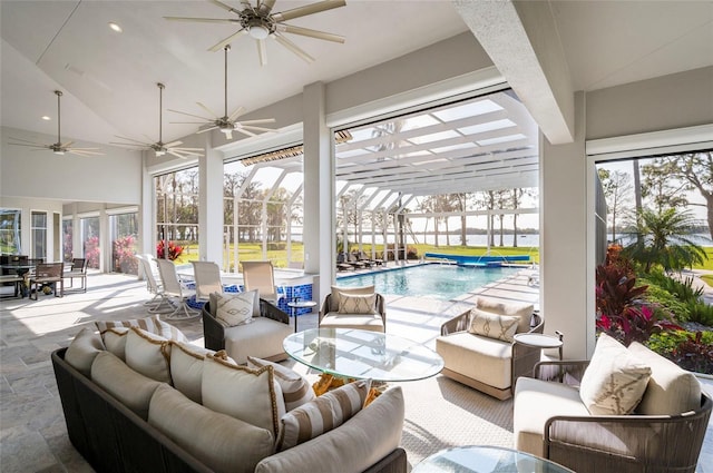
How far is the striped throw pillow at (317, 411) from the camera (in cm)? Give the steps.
Opposite edges: (280, 434), (370, 388)
Real span ≈ 38.3 cm
Span in pixels = √((370 − 280)² + (434 − 388)²) = 101 px
Focal length ≈ 350 px
Distance = focal length × real span ÷ span in pixels = 350 × 38.3 ÷ 101 = 132.7 cm
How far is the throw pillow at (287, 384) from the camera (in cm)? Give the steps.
Opposite edges: (249, 356), (293, 409)
Real span ≈ 31.8 cm
Span in pixels = √((293 − 249)² + (409 − 356)²) = 69 px
Distance = focal length × real span ÷ span in pixels = 350 × 31.8 ÷ 69 = 161.3 cm
